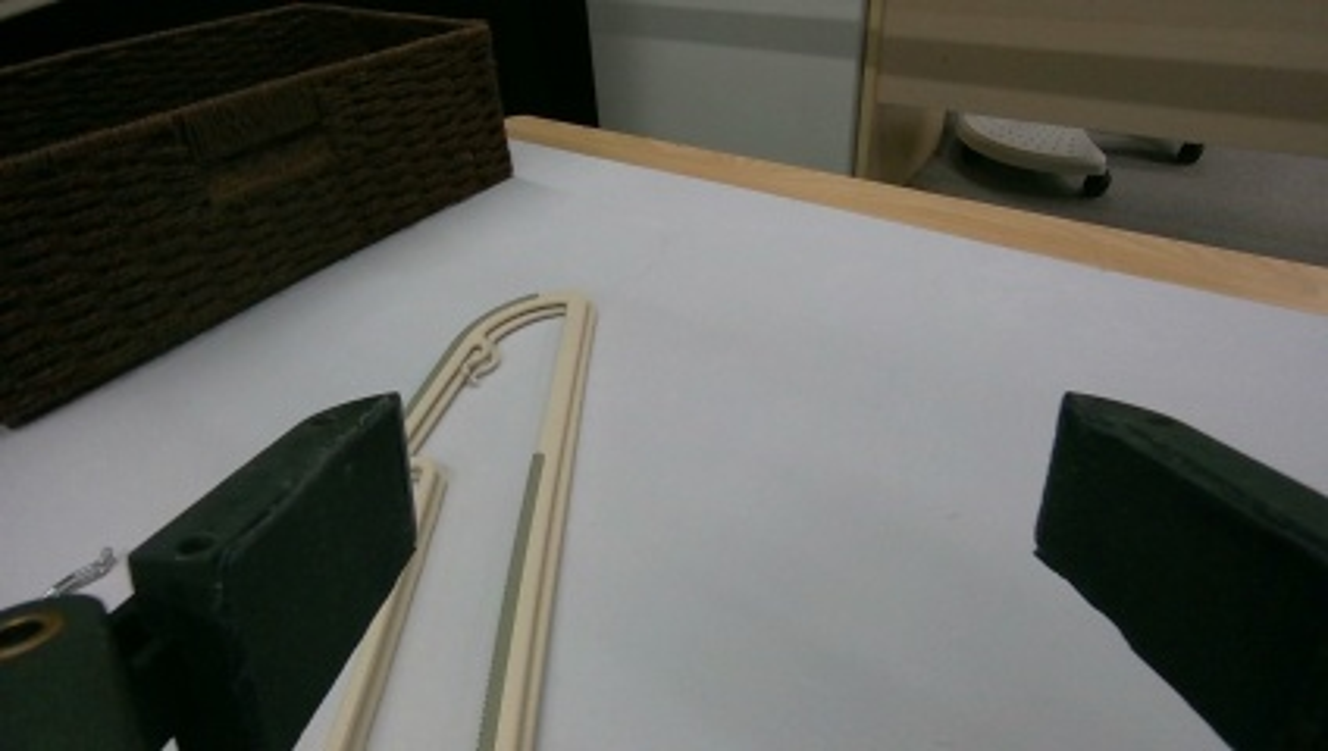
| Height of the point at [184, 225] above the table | 0.07 m |
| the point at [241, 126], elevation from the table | 0.11 m |
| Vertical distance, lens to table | 0.22 m |
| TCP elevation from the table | 0.15 m |
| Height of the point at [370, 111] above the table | 0.09 m |
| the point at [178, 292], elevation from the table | 0.03 m |
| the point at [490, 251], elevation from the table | 0.00 m |
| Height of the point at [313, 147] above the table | 0.08 m |
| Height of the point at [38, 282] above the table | 0.07 m |
